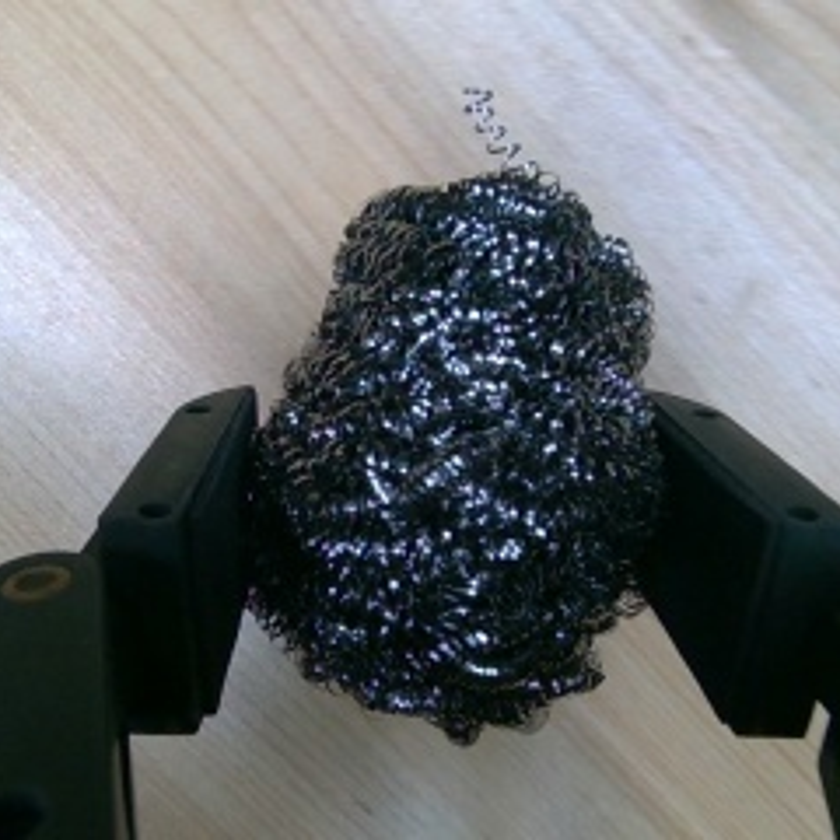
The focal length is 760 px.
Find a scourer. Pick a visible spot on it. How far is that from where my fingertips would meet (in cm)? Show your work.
Where the fingertips would meet: at (439, 478), depth: about 11.2 cm
Scourer: at (456, 460), depth: about 7.7 cm
Forward = object depth - fingertip depth = 7.7 - 11.2 = -3.5 cm
Right of the fingertips: about -0.1 cm
Down from the fingertips: about -0.4 cm
Total distance = sqrt(forward^2 + right^2 + down^2) = sqrt((-3.5)^2 + (-0.1)^2 + (-0.4)^2) = 3.5 cm
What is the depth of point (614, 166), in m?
0.14
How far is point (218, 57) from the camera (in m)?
0.14
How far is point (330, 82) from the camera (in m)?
0.14
